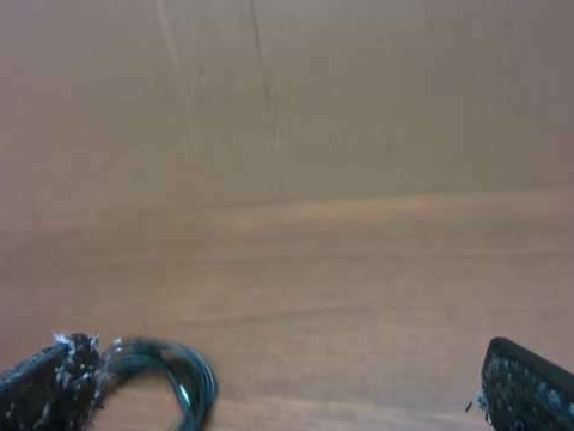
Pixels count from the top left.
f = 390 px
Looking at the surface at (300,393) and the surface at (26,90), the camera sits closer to the surface at (300,393).
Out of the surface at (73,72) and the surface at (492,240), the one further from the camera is the surface at (73,72).
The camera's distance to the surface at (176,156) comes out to 68 cm.
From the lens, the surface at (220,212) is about 68 cm away.
